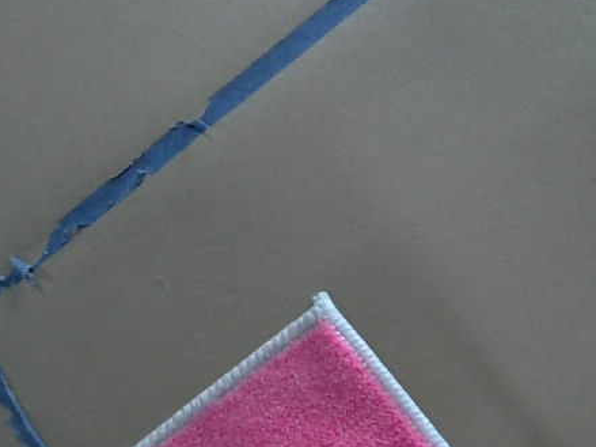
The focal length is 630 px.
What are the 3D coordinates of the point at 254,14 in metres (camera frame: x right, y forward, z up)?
(-0.017, 0.259, 0.085)

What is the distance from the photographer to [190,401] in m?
0.24

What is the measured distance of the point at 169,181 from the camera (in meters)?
0.26

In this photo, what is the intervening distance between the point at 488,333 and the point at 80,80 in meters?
0.19

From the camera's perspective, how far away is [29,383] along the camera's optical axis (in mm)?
258

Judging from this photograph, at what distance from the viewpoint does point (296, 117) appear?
25.0cm

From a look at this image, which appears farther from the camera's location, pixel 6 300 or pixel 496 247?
pixel 6 300

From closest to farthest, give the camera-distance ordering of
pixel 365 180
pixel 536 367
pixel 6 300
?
1. pixel 536 367
2. pixel 365 180
3. pixel 6 300

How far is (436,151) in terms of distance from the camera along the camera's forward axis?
0.781 ft

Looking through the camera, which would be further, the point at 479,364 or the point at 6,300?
the point at 6,300

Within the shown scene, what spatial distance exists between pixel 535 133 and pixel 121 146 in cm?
16.4

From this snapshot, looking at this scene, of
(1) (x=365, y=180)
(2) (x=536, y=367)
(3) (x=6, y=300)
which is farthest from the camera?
(3) (x=6, y=300)

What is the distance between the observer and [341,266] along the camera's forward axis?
0.785ft

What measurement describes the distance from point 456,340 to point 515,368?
2.3cm

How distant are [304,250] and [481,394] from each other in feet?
0.28

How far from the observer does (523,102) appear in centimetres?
23.4

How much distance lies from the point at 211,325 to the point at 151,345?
0.03m

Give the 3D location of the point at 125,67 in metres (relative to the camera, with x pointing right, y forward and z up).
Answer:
(-0.071, 0.268, 0.065)

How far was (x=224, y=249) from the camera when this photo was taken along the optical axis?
0.25 m

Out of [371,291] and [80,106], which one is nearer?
[371,291]

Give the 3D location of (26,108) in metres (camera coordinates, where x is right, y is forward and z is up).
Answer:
(-0.115, 0.274, 0.049)

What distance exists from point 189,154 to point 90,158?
0.04m

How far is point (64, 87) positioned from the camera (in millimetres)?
272
